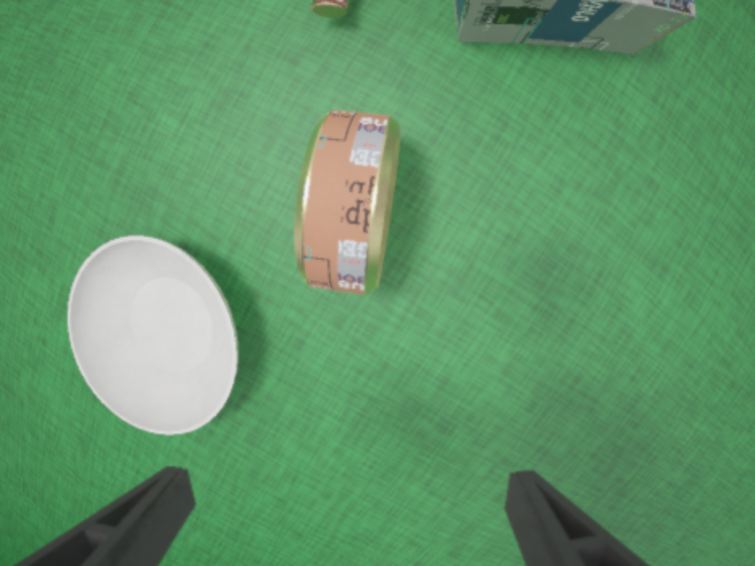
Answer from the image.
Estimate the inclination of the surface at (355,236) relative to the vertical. 73 degrees
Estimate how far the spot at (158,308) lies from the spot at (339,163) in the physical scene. 17.2 cm
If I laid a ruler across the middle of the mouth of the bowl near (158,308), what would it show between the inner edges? 11.8 cm
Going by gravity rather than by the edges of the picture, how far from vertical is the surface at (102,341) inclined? 42 degrees
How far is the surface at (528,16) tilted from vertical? 0 degrees
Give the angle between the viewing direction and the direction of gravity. 11 degrees
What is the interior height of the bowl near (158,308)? 3.4 cm
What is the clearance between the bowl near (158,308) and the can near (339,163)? 4.9 cm
